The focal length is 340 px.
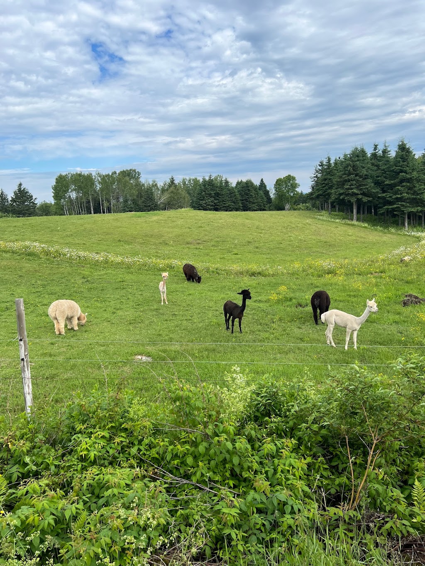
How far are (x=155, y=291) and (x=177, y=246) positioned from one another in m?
18.1

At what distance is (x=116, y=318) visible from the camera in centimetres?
1485

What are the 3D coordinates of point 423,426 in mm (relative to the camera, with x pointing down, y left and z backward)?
(1797, -2638, -4297)

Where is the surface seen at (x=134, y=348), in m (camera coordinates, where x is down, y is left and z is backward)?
(2.11, 2.51, -11.11)

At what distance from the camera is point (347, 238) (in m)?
43.2

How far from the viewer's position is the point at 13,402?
24.0 feet

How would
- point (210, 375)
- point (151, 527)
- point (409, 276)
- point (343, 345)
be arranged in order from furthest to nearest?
point (409, 276) > point (343, 345) > point (210, 375) > point (151, 527)

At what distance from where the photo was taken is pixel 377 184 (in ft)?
202

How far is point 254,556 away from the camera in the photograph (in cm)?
319

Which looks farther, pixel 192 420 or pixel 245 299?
pixel 245 299

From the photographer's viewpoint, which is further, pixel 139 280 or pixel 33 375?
pixel 139 280

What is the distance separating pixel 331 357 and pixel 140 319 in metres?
7.95

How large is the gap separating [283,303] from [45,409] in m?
13.1

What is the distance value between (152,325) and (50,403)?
8.36 meters

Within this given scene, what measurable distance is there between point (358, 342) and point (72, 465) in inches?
395

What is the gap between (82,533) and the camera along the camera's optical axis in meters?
3.16

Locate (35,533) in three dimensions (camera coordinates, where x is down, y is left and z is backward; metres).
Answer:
(2.27, 1.60, -3.11)

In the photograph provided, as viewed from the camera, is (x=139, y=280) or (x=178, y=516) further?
(x=139, y=280)

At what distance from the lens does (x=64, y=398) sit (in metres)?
7.45

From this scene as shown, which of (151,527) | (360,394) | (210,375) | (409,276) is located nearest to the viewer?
(151,527)

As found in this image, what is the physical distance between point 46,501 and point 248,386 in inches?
125

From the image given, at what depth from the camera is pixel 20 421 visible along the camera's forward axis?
486 cm

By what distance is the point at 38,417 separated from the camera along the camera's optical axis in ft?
16.3
